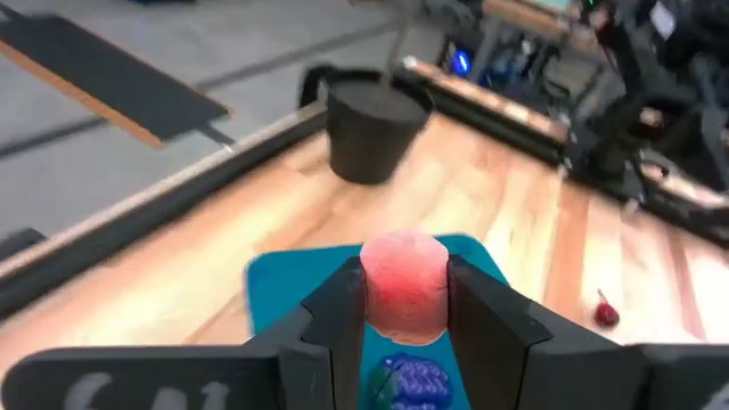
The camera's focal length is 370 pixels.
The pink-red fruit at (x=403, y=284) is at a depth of 4 inches.
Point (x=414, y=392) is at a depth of 9 inches.
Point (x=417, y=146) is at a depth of 21 inches.
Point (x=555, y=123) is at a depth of 27 inches.
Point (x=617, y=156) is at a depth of 21 inches.
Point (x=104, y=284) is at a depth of 11 inches.
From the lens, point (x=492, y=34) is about 71 inches away.
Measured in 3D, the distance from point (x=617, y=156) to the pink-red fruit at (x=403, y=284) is 23 inches.
